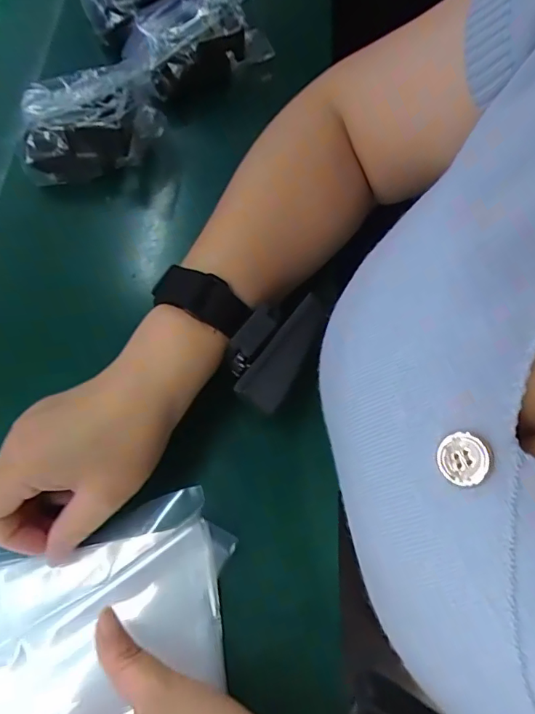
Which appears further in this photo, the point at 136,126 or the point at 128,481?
the point at 136,126

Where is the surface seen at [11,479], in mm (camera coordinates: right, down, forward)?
(-126, 60, 243)

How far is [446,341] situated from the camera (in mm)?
181

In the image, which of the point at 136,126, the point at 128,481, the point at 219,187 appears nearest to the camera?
the point at 128,481

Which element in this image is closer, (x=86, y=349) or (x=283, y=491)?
(x=283, y=491)

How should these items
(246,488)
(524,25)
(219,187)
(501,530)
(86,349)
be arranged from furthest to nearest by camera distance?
(86,349), (219,187), (246,488), (524,25), (501,530)

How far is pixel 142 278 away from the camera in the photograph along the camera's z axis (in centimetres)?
59.8

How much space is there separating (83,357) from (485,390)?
633mm

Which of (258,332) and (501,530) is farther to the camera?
(258,332)

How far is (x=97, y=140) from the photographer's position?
356 mm

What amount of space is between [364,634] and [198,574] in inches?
3.91

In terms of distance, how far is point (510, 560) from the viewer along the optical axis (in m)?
0.150

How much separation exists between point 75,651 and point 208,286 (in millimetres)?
195

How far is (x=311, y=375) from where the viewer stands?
0.283 meters

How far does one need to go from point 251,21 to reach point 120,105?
0.137 m

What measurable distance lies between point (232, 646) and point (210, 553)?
6.0 cm

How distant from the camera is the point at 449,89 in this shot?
300 millimetres

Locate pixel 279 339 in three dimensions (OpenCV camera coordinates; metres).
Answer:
(0.007, -0.009, 0.269)

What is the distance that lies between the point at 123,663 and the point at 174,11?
457 mm

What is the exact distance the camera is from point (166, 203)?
0.451 meters

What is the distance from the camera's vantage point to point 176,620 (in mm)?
254

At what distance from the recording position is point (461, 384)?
0.171 m

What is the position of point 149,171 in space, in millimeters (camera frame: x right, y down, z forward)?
(-95, -149, 397)
